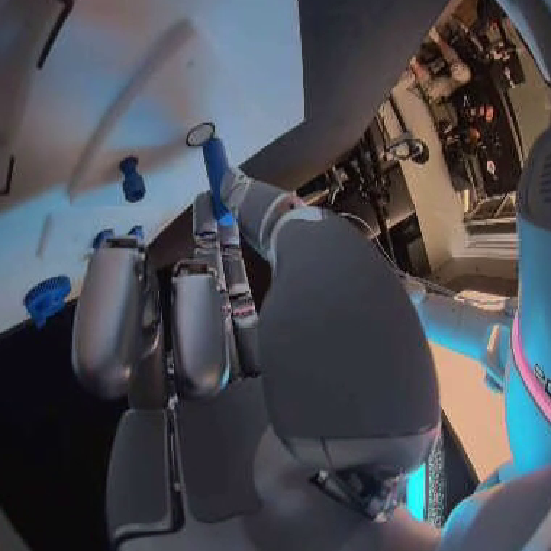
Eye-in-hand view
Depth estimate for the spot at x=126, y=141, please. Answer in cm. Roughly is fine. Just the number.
8
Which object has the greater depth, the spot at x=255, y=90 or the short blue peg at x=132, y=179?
spot at x=255, y=90
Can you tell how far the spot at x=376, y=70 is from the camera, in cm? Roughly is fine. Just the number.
15
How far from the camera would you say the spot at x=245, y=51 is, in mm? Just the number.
78
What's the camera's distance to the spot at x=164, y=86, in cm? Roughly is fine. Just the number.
7
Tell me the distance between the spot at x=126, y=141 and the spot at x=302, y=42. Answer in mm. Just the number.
118
